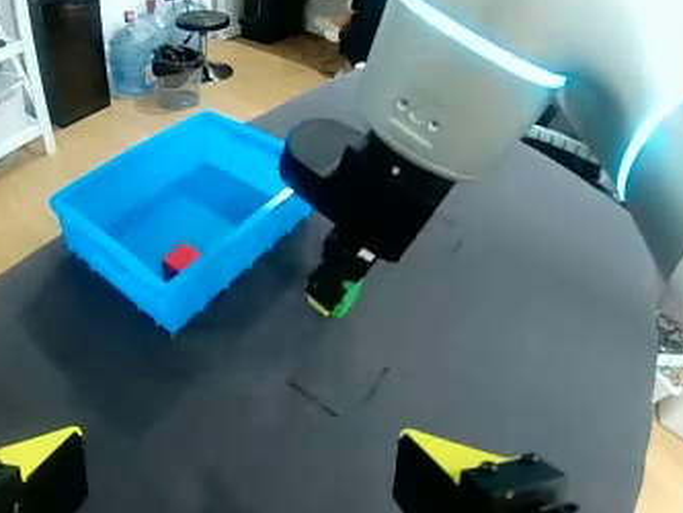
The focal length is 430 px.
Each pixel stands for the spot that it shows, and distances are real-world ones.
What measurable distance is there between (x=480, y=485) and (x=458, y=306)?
0.384 metres

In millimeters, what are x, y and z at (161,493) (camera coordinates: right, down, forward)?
(-119, 168, 251)

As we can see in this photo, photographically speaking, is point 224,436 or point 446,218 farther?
point 446,218

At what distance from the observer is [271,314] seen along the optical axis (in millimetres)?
385

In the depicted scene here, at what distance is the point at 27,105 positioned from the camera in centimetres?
141.0

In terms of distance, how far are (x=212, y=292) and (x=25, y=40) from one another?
157.9cm

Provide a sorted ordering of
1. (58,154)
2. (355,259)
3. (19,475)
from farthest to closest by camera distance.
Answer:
(58,154) > (355,259) > (19,475)

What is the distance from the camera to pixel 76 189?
0.343 metres

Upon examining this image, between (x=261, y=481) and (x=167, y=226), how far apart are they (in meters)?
0.276

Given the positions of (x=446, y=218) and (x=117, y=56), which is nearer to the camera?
(x=446, y=218)

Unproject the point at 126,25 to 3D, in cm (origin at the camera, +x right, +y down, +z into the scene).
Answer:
(-102.3, -121.4, 178.1)

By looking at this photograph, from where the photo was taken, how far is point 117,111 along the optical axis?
1862 mm

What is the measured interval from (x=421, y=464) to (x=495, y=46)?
0.157 m

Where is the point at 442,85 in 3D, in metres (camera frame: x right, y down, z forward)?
(0.048, -0.076, 0.182)

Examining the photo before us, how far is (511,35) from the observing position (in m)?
0.152

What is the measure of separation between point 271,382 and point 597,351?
391mm

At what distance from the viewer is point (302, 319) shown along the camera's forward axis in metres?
0.389

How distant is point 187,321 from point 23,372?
154mm

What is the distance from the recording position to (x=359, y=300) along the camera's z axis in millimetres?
420

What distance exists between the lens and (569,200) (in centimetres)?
68.0

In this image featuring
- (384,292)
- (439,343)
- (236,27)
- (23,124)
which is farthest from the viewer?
(236,27)

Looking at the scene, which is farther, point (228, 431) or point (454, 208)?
point (454, 208)

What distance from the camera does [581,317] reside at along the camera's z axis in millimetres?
485
